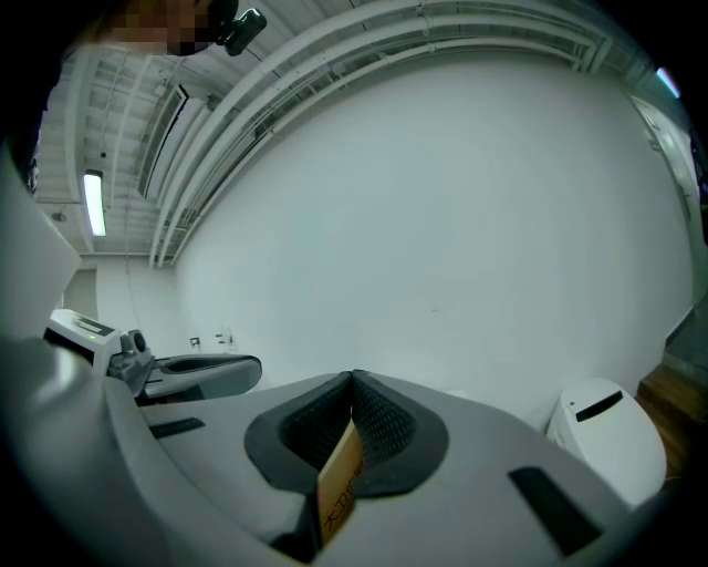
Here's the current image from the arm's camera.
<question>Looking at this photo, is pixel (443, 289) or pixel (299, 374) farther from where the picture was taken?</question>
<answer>pixel (299, 374)</answer>
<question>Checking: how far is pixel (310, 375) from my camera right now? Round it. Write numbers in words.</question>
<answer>ninety-three centimetres</answer>
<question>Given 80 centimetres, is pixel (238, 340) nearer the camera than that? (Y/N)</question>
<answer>N</answer>
